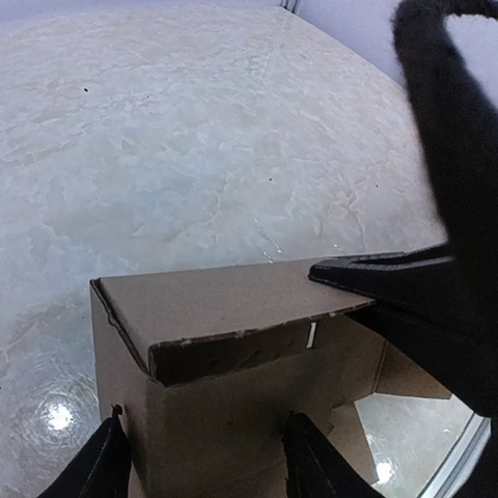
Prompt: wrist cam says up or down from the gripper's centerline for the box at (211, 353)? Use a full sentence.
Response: For the jaws to point directly at the box, the camera frame direction is up.

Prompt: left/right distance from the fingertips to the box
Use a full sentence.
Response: The left-right offset of the box with respect to the end effector is 0.1 cm to the right.

